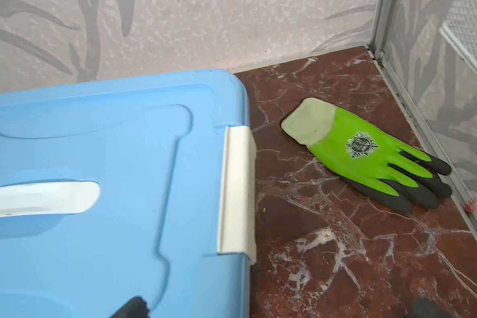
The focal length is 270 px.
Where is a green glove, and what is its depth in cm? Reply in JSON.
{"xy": [375, 162], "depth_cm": 37.3}
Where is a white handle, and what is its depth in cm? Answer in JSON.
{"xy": [54, 197], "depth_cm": 20.0}
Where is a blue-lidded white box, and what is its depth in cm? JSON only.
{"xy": [78, 194], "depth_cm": 20.1}
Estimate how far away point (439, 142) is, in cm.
45.6
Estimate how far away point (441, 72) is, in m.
0.419
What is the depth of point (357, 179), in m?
0.368
